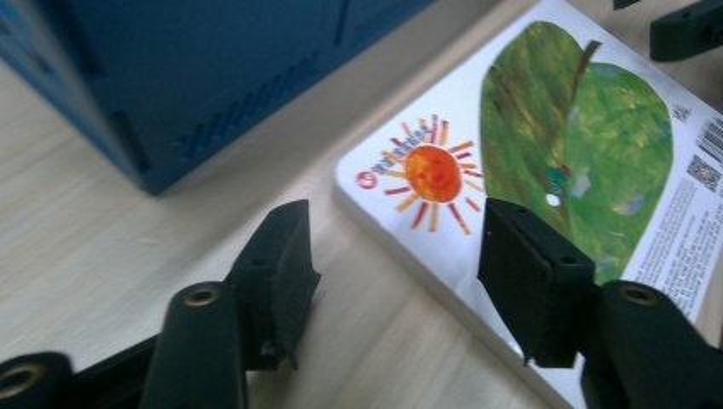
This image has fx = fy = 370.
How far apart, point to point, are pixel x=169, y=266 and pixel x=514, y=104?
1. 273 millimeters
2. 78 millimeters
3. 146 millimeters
3
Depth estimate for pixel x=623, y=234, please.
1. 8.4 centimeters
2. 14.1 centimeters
2
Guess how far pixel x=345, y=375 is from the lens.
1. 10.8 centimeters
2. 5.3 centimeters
1
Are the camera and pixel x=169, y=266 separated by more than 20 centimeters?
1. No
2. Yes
1
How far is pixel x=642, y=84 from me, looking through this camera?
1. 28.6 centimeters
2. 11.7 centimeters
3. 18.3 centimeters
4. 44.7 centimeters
3
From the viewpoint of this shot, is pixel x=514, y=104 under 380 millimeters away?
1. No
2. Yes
2
